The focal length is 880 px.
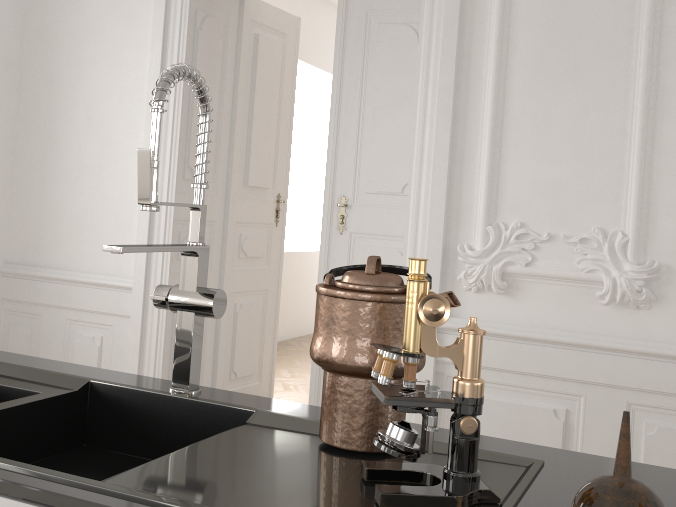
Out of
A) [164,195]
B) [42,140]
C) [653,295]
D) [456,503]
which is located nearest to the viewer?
[456,503]

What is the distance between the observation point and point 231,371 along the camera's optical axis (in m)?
5.07

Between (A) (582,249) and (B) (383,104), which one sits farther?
(B) (383,104)

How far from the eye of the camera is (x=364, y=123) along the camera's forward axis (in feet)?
15.0

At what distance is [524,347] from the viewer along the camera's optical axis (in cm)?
371

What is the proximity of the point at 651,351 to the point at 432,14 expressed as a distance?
1.66m

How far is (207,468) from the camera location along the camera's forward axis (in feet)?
3.86

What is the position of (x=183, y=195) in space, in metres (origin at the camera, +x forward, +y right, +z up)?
(4.49, -0.79, 0.30)

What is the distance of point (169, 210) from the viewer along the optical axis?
171 inches

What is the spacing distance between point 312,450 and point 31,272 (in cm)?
370

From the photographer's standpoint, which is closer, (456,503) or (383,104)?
(456,503)

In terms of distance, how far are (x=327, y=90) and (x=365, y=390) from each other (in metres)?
8.16

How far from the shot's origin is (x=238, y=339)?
16.7 feet

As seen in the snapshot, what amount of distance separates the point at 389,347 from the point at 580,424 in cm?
272

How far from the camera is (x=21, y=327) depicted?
469cm

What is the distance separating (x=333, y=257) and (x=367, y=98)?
2.78 ft

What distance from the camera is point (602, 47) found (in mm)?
3593

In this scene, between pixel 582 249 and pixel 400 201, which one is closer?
pixel 582 249

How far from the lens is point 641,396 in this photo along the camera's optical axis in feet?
11.7

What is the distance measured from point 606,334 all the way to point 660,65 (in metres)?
1.08

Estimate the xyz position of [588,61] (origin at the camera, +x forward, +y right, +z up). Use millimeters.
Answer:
(3613, 1017, 782)

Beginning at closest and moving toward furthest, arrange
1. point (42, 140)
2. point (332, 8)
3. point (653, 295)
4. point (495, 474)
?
point (495, 474), point (653, 295), point (42, 140), point (332, 8)

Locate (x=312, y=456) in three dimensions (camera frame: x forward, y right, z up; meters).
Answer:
(1.27, -0.04, -0.29)
